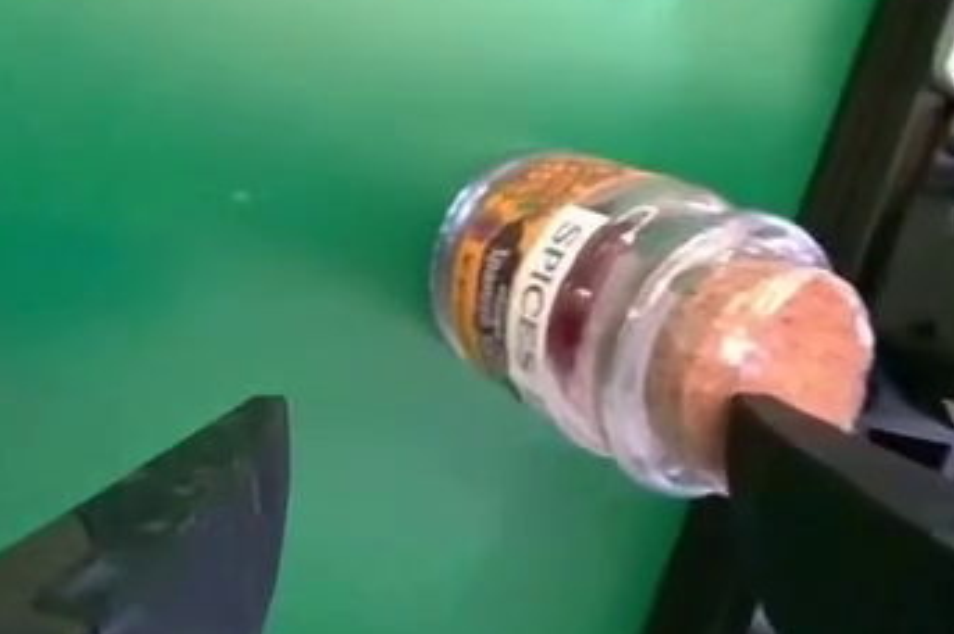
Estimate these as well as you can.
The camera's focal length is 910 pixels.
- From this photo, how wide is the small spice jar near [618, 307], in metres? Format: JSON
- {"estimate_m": 0.038}
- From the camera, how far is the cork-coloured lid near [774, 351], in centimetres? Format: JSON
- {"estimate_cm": 10.3}
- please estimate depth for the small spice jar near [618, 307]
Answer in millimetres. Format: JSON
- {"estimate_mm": 112}
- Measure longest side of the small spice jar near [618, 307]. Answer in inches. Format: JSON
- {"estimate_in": 2.6}
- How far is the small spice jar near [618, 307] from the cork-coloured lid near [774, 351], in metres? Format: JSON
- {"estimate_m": 0.019}
